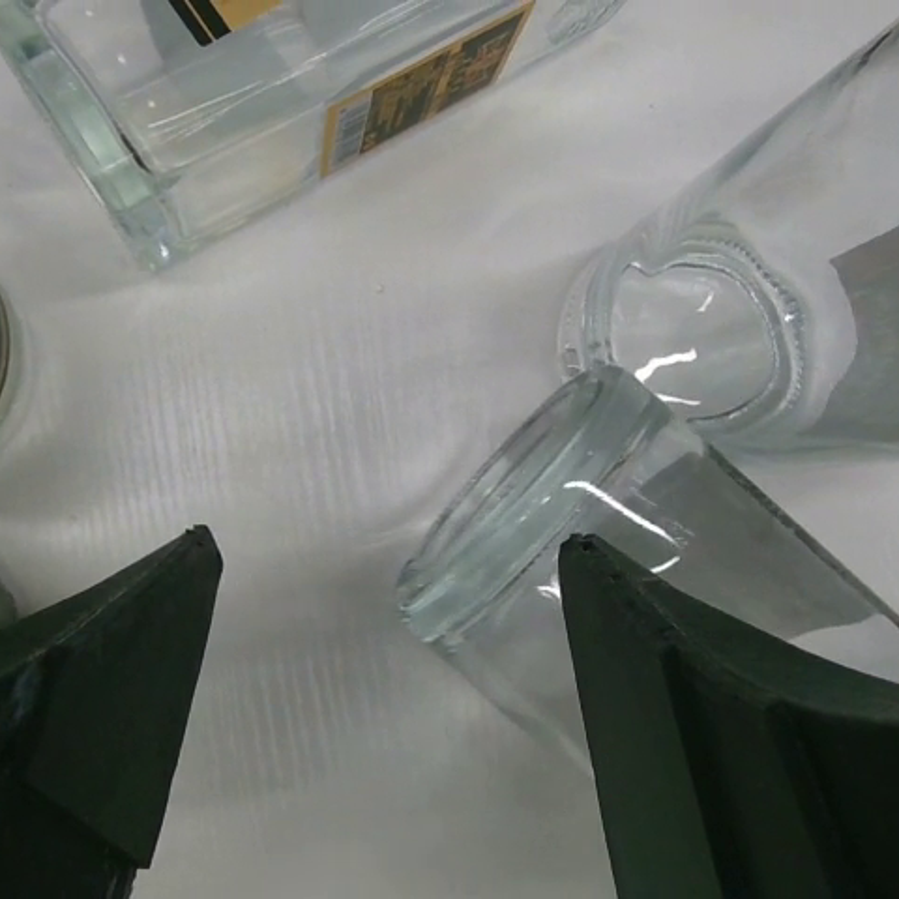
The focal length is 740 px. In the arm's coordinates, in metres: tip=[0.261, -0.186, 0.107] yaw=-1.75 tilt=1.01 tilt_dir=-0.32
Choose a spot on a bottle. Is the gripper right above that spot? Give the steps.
Bottle: at (195, 111)
Going straight down, the gripper lands at: (343, 548)
Error right in the picture ≈ -0.045 m
Error up in the picture ≈ 0.110 m
Picture right, in the arm's axes = (cos(yaw), sin(yaw)) = (cos(-1.75), sin(-1.75)) = (-0.178, -0.984)
Picture up, in the arm's axes = (-sin(yaw), cos(yaw)) = (0.984, -0.178)
Move = error right · picture right + error up · picture up = -0.045 · (-0.178, -0.984) + 0.110 · (0.984, -0.178) = (0.116, 0.025) m
Goal = tip + move = (0.261, -0.186) + (0.116, 0.025) = (0.377, -0.161) m
Length of the move = √(0.116² + 0.025²) = 0.119 m
Lined up (within 0.02 m)? 0.119 ≥ 0.02, so no
